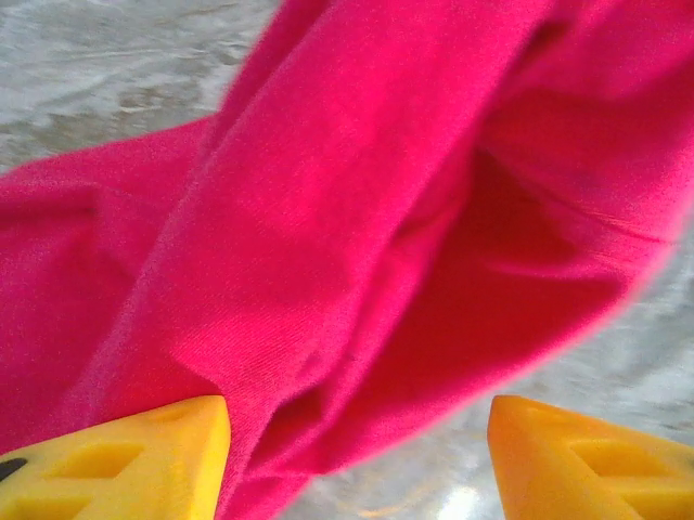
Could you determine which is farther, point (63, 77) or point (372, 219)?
point (63, 77)

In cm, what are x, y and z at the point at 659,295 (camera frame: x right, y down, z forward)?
(24.4, 2.7, 33.3)

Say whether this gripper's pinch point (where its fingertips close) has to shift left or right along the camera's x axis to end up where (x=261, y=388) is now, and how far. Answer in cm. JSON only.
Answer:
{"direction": "left", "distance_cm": 2.1}

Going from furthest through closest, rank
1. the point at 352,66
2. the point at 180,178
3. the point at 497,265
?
the point at 180,178 → the point at 497,265 → the point at 352,66

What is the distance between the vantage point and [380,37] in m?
0.072

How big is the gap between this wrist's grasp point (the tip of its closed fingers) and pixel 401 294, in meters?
0.036

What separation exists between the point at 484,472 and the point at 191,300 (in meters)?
0.213

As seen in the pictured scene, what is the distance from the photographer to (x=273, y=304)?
0.280 feet

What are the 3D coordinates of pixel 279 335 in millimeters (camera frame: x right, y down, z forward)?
(-15, 15, 87)

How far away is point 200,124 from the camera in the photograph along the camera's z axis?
0.792ft

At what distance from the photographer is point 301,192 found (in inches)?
3.14

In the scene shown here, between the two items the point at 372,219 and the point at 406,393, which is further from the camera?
the point at 406,393

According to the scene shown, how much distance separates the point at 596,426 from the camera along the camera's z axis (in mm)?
74

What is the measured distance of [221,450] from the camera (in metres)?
0.091

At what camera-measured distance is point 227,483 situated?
96 millimetres

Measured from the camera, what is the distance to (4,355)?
153 mm

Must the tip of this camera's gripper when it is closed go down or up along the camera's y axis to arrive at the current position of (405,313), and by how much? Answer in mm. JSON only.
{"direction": "up", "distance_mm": 20}

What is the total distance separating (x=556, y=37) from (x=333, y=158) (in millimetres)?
47

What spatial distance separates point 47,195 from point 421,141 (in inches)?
6.56

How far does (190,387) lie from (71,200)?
13.3cm

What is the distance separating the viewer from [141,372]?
8.3cm

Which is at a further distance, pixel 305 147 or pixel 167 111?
pixel 167 111

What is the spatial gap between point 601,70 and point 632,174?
0.020 metres

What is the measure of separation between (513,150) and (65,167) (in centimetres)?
19.7

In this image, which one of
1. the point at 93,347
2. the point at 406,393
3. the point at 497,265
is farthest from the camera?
the point at 93,347

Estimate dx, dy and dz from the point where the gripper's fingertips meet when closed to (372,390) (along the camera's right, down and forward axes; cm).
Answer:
(0.5, 0.6, 4.2)

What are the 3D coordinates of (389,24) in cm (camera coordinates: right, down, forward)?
(0.6, -4.0, 7.2)
